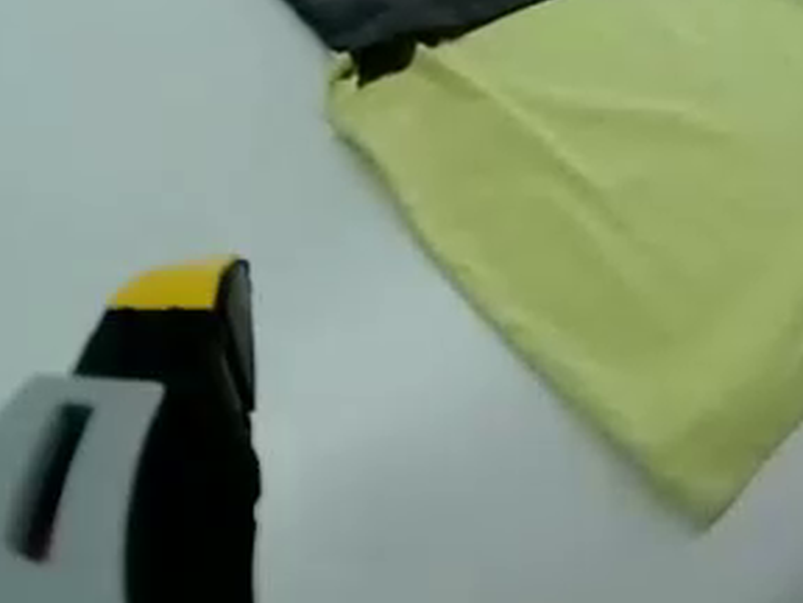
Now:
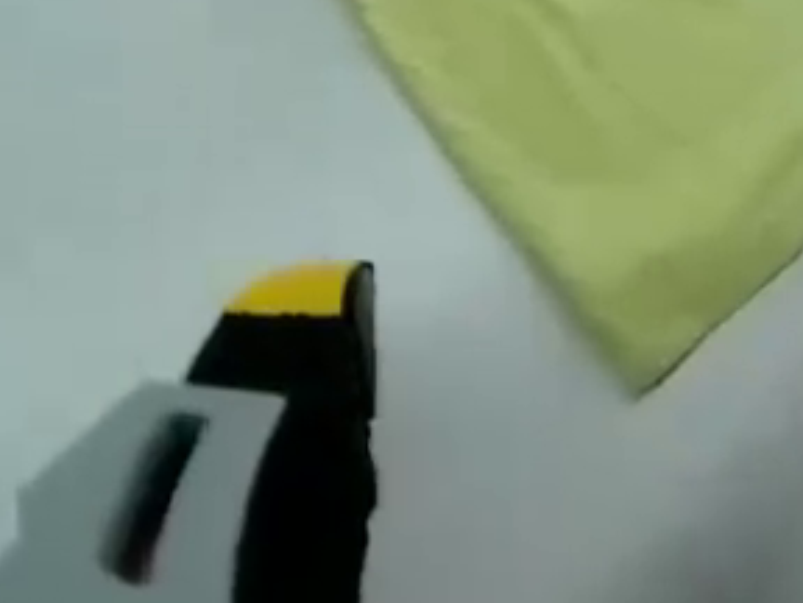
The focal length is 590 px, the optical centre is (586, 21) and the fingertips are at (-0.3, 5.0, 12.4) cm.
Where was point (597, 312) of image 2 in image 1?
[662, 472]
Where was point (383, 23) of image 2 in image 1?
[428, 223]
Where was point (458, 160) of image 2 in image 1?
[522, 352]
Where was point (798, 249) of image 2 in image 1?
out of view
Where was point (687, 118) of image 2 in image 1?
[722, 272]
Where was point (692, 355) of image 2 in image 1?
[749, 486]
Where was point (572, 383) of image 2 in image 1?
[644, 529]
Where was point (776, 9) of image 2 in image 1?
[796, 140]
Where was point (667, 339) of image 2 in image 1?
[725, 479]
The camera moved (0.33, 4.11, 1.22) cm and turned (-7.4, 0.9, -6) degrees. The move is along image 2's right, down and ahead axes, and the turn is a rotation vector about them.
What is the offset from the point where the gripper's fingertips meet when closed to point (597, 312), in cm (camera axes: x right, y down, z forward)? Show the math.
Match in image 1: (662, 472)
Lens distortion: too large to triangulate
Estimated depth ≈ 15.2 cm
Right of the camera ≈ 0.3 cm
Down from the camera ≈ 8.2 cm
From the fingertips = (right, down, depth) − fingertips = (0.3, 8.2, 15.2) − (-0.3, 5.0, 12.4) = (0.6, 3.2, 2.8) cm
Between the fingers? no
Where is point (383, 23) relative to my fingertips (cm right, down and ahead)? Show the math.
Match in image 1: (428, 223)
Lens distortion: too large to triangulate
Estimated depth ≈ 20.7 cm
Right of the camera ≈ -7.4 cm
Down from the camera ≈ 0.1 cm
From the fingertips = (right, down, depth) − fingertips = (-7.4, 0.1, 20.7) − (-0.3, 5.0, 12.4) = (-7.1, -4.9, 8.3) cm
Between the fingers? no
